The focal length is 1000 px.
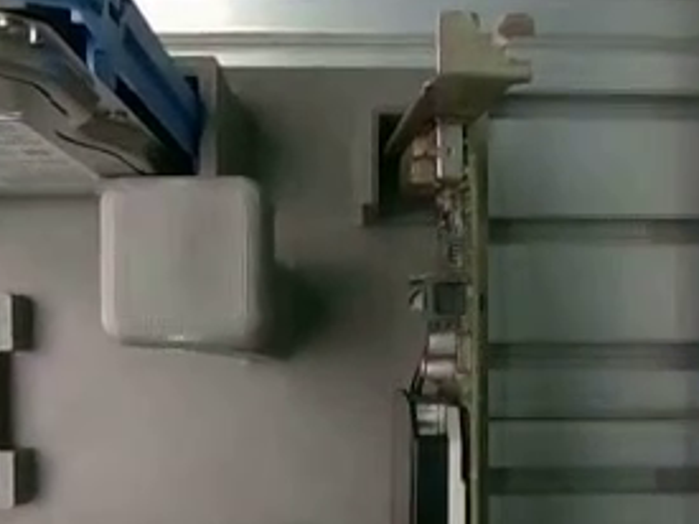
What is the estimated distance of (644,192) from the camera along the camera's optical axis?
319 mm

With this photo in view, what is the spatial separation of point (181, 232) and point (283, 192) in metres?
0.145

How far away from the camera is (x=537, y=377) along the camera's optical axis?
315 millimetres

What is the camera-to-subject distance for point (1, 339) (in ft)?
1.006

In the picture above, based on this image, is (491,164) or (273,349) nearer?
(273,349)

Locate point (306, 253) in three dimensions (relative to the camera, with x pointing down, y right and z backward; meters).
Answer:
(-0.002, -0.013, -0.317)

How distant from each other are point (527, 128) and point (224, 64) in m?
0.098

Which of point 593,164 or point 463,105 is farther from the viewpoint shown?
point 593,164

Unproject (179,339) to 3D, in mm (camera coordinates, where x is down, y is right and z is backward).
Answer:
(14, -29, -175)

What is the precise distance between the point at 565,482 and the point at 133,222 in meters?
0.188

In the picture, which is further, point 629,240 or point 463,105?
point 629,240

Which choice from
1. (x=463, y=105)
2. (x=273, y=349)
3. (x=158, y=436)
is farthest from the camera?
(x=158, y=436)

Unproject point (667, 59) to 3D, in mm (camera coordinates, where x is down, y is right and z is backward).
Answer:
(-64, 101, -323)

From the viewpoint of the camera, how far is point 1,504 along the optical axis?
0.981 ft

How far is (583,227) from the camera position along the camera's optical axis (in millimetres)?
319

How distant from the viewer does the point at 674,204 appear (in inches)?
12.53

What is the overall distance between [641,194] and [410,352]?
0.089 m

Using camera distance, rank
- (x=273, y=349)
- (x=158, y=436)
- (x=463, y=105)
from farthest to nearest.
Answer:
(x=158, y=436)
(x=273, y=349)
(x=463, y=105)

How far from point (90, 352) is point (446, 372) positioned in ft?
0.416

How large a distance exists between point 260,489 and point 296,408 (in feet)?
0.091

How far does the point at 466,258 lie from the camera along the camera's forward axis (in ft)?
0.792

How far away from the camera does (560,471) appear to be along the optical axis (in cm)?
31.2

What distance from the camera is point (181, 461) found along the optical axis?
31.1 cm
